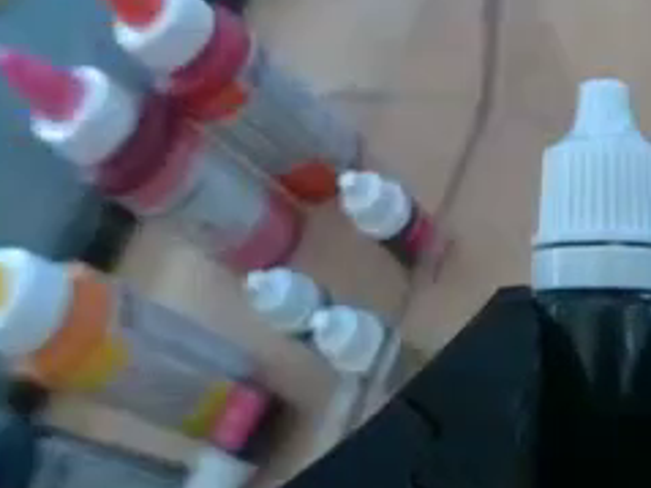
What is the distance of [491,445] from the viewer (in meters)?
0.07

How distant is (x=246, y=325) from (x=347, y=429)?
0.07 m

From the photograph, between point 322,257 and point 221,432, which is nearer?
point 221,432

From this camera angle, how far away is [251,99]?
301 mm

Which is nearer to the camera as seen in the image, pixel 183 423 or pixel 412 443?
pixel 412 443

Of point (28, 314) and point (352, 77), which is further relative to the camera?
point (352, 77)

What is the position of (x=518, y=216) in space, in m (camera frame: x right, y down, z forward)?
(0.066, -0.009, 0.296)

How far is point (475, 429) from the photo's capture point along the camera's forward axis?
0.227ft

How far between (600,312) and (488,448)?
30 mm

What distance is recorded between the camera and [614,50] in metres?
0.30

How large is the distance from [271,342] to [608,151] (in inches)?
9.59

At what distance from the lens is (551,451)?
9.0 cm

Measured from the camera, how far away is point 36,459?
0.24 m

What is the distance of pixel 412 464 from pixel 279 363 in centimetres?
26.3

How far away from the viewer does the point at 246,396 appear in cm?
29.1

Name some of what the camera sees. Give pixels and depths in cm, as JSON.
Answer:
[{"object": "white dropper cap", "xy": [603, 197], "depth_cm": 9.6}]

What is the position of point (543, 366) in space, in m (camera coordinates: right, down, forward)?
(0.022, 0.012, 0.087)

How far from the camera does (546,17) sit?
322mm
